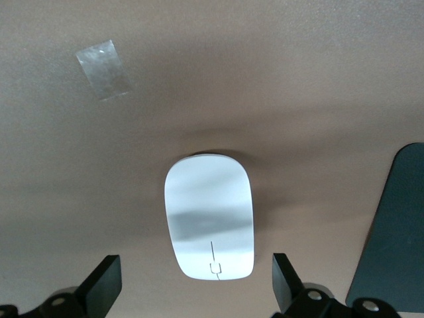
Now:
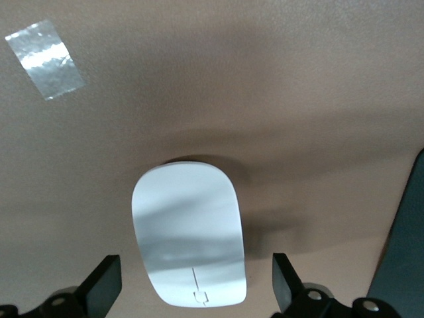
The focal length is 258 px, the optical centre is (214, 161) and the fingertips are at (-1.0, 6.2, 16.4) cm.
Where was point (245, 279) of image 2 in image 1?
[253, 254]
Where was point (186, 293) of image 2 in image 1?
[203, 263]
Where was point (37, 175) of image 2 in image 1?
[85, 162]
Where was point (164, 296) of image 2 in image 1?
[184, 268]
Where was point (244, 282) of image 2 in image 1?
[252, 256]
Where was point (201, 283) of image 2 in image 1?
[218, 254]
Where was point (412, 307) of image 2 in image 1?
[393, 286]
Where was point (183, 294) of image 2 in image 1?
[200, 265]
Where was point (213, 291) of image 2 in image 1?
[227, 262]
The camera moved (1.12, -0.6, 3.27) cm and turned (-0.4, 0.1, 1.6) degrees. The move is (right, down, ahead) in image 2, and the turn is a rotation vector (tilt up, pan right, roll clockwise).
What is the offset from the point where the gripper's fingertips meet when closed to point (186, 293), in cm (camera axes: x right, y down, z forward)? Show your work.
In image 1: (203, 263)
Lens distortion: small
Without the rotation = (203, 263) rotated by (0.4, -0.1, -1.6) degrees = (205, 261)
Shift in y = 261 - 293 = -32 px
Pixels from centre = 261 - 161 = 100 px
Depth = (focal length * move down - pixels from centre * move ahead) / shift = (258 * (-0.6) - 100 * 3.27) / (-32) = (-154.8 - 327) / (-32) = -481.8 / (-32) = 15.1 cm
Right of the camera = (x - centre x) * depth / focal length = (186 - 214) * 15.1 / 258 = -1.6 cm
Down from the camera = (y - centre y) * depth / focal length = (293 - 161) * 15.1 / 258 = 7.7 cm
From the fingertips = (right, down, depth) - fingertips = (-1.6, 7.7, 15.1) - (-1.0, 6.2, 16.4) = (-0.6, 1.5, -1.3) cm
Is that point where the fingertips would close? maybe
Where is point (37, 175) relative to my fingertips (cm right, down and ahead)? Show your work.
In image 1: (85, 162)
Lens distortion: small
Without the rotation = (85, 162) rotated by (0.4, -0.1, -1.6) degrees = (84, 164)
Shift in x = 84 - 37 = 47 px
Pixels from centre = 84 - 214 = -130 px
Depth = (focal length * move right - pixels from centre * move ahead) / shift = (258 * 1.12 - (-130) * 3.27) / 47 = (288.96 - (-425.1)) / 47 = 714.06 / 47 = 15.2 cm
Right of the camera ≈ -10.6 cm
Down from the camera ≈ 0.8 cm
From the fingertips = (right, down, depth) - fingertips = (-10.6, 0.8, 15.2) - (-1.0, 6.2, 16.4) = (-9.6, -5.4, -1.2) cm
Is that point where the fingertips would close? no
